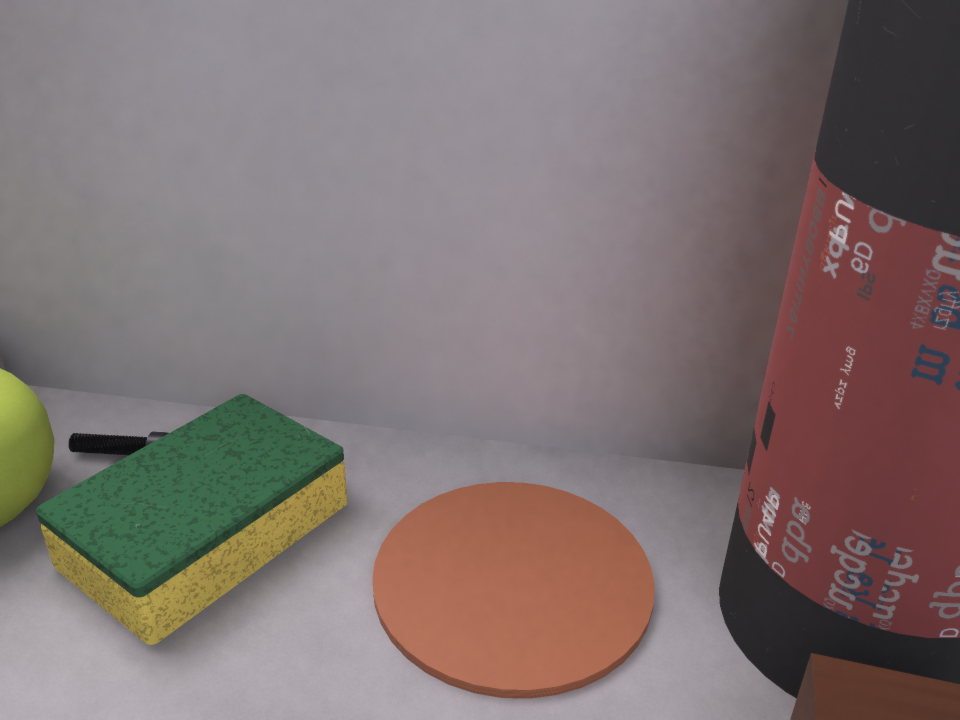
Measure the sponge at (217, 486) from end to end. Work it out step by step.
Real span ≈ 9.3 cm
Edge pixels: (79, 588), (302, 425)
Apparent span = √((302 − 79)² + (588 − 425)²) = 276 px
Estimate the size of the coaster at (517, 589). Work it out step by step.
Real span ≈ 9.5 cm
Edge pixels: (373, 584), (653, 595)
Apparent span = √((653 − 373)² + (595 − 584)²) = 280 px
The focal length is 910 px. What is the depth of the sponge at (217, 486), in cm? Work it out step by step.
Distance = focal length × real span ÷ apparent span = 910 × 9.3 ÷ 276 = 30.7 cm
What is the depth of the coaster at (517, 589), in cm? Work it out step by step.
Distance = focal length × real span ÷ apparent span = 910 × 9.5 ÷ 280 = 30.9 cm
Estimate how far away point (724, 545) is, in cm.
33.6
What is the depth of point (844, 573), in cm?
24.9
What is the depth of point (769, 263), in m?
0.324
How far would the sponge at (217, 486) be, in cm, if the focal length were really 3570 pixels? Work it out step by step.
Distance = focal length × real span ÷ apparent span = 3570 × 9.3 ÷ 276 = 120.3 cm
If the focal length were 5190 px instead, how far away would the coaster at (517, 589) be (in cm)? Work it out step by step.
Distance = focal length × real span ÷ apparent span = 5190 × 9.5 ÷ 280 = 176.1 cm
